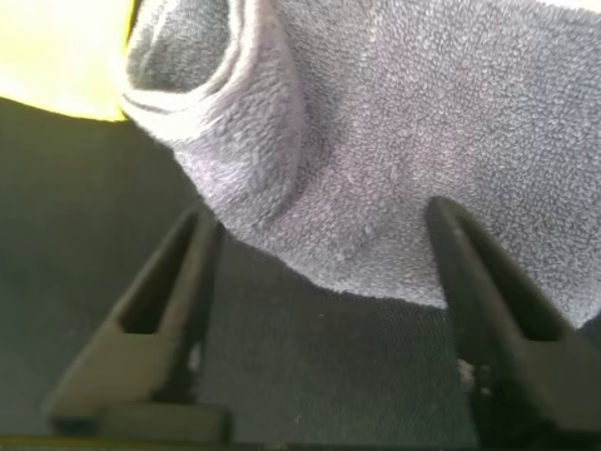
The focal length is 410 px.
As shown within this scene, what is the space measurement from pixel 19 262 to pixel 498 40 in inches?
9.02

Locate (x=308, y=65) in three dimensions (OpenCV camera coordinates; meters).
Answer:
(0.003, -0.053, 0.136)

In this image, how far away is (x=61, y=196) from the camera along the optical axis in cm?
18.8

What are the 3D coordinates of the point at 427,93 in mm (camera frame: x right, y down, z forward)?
(42, -44, 135)

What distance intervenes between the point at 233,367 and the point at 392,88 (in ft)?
0.486

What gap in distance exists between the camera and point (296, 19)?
13.2 cm

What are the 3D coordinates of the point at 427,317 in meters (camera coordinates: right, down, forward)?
(0.058, 0.042, 0.185)

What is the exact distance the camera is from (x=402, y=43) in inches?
5.15

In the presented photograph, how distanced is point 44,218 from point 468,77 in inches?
7.59

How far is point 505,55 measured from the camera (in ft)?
0.420

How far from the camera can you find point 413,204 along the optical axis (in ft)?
0.479

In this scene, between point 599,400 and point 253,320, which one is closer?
point 599,400

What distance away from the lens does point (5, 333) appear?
8.39 inches

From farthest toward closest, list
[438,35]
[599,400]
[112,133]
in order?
[112,133]
[438,35]
[599,400]

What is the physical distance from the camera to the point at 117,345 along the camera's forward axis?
82 mm

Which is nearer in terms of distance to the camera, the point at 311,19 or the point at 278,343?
the point at 311,19

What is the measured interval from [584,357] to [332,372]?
0.131 metres

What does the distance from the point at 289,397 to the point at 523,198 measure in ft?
0.459

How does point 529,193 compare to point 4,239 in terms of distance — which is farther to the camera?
point 4,239

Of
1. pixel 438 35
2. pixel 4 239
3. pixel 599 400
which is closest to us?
pixel 599 400

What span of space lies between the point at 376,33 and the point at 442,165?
49 millimetres

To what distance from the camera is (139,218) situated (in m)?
0.187

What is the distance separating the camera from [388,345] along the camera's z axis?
0.190 metres
